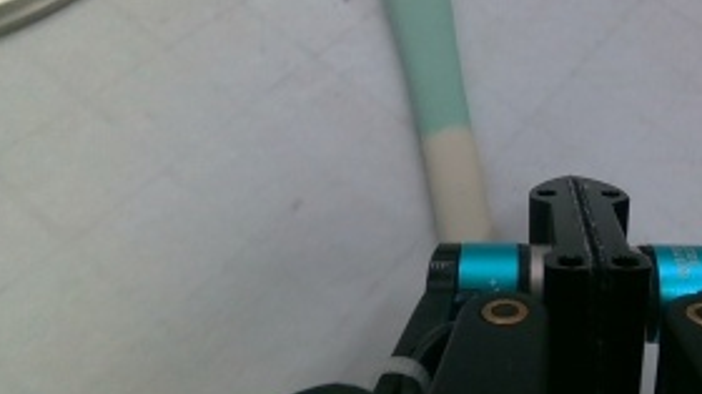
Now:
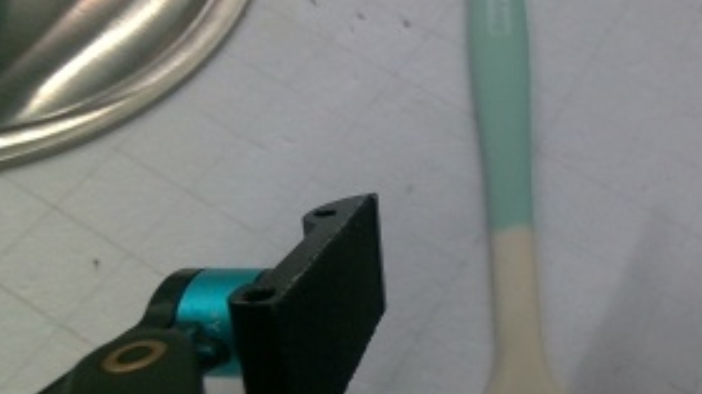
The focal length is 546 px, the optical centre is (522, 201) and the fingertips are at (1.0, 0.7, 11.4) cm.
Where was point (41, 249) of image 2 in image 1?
out of view
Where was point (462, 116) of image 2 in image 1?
[390, 120]
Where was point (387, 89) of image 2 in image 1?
[299, 72]
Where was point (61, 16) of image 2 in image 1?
out of view
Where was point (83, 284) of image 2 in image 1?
out of view
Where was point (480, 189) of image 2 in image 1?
[390, 218]
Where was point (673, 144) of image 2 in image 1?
[660, 195]
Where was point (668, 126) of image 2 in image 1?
[656, 171]
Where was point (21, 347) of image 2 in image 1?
out of view
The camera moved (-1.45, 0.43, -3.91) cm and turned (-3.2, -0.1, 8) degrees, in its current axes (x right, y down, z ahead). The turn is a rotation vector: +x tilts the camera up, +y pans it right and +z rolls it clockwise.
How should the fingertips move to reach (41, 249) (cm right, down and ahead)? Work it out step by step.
Same point in image 1: out of view, so can't triangulate
Depth: about 12.9 cm
Right of the camera: about -11.5 cm
Down from the camera: about 1.2 cm
From the fingertips = (right, down, depth) - fingertips = (-11.5, 1.2, 12.9) - (1.0, 0.7, 11.4) = (-12.5, 0.5, 1.5) cm
Between the fingers? no
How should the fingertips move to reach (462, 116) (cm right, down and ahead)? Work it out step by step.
Same point in image 1: (390, 120)
Lens distortion: small
Without the rotation = (390, 120) rotated by (3.2, 0.1, -8) degrees = (378, 108)
Parallax in x = 378 - 462 = -84 px
Pixels from centre = 378 - 522 = -144 px
Depth = (focal length * move right - pixels from centre * move ahead) / parallax = (546 * (-1.45) - (-144) * (-3.91)) / (-84) = (-791.7 - 563.04) / (-84) = -1354.74 / (-84) = 16.1 cm
Right of the camera = (x - centre x) * depth / focal length = (462 - 522) * 16.1 / 546 = -1.8 cm
Down from the camera = (y - centre y) * depth / focal length = (116 - 201) * 16.1 / 546 = -2.5 cm
From the fingertips = (right, down, depth) - fingertips = (-1.8, -2.5, 16.1) - (1.0, 0.7, 11.4) = (-2.8, -3.2, 4.7) cm
Between the fingers? no
